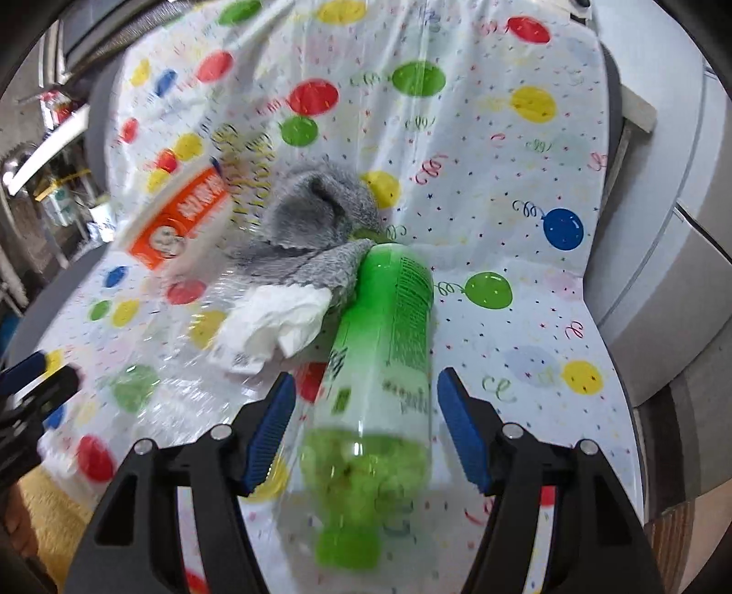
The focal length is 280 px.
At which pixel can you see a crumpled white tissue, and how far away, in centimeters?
(279, 315), 16.2 centimeters

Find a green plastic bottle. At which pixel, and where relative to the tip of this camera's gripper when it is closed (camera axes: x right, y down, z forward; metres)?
(384, 329), offset (0.009, -0.025, 0.028)

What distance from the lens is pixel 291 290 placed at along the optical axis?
0.178 meters

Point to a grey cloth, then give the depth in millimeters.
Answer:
(316, 215), 248 millimeters

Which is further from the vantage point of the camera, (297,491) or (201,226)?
(201,226)

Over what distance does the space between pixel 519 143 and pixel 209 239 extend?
1.037ft

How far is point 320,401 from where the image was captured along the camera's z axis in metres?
0.132

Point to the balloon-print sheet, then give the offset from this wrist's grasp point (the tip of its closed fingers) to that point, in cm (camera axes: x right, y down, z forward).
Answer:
(503, 183), offset (13.7, -16.1, 10.9)

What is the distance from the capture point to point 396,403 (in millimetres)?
127

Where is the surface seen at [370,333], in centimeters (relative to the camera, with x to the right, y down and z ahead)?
(0.3, 1.4, 15.5)

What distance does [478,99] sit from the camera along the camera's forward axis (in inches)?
7.99

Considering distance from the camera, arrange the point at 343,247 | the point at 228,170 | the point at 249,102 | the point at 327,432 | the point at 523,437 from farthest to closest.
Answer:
1. the point at 228,170
2. the point at 249,102
3. the point at 343,247
4. the point at 327,432
5. the point at 523,437

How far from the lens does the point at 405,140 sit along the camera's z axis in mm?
238

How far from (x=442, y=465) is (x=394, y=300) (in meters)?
0.111

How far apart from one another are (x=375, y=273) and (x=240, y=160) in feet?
0.725

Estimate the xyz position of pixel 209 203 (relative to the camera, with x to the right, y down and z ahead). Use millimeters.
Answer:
(-144, -97, 218)

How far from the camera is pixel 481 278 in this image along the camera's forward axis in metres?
0.273

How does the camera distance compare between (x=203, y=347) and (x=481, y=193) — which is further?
(x=481, y=193)

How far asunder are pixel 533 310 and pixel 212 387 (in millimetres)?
298

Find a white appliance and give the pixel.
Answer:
[664,274]

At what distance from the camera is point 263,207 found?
0.294m

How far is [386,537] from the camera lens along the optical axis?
0.123 meters
